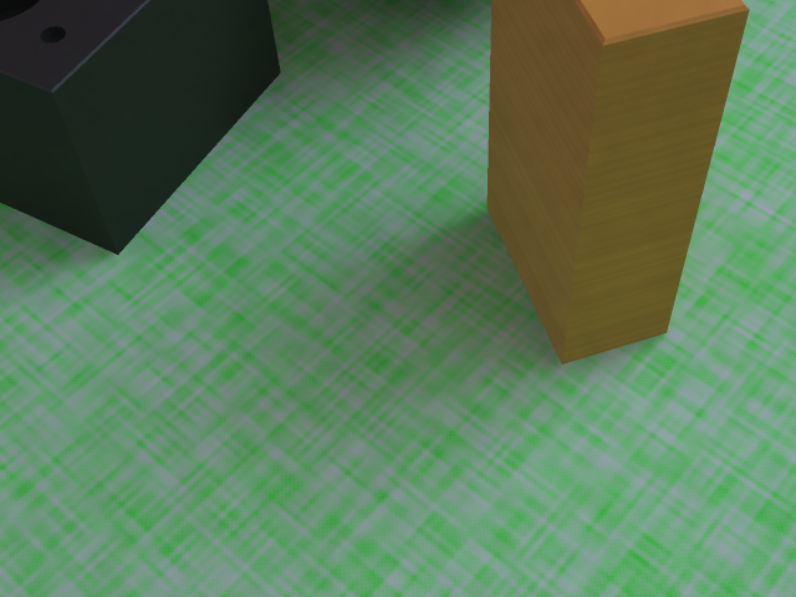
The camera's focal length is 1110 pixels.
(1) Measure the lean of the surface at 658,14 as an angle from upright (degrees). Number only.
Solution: 90
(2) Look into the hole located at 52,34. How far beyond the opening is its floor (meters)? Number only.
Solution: 0.003
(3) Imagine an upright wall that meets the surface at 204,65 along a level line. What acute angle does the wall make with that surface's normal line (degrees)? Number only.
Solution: 90
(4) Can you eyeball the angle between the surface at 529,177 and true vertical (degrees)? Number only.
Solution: 0
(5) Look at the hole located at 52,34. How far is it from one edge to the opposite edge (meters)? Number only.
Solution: 0.006
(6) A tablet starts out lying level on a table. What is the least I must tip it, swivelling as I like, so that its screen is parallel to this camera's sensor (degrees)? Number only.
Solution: 36
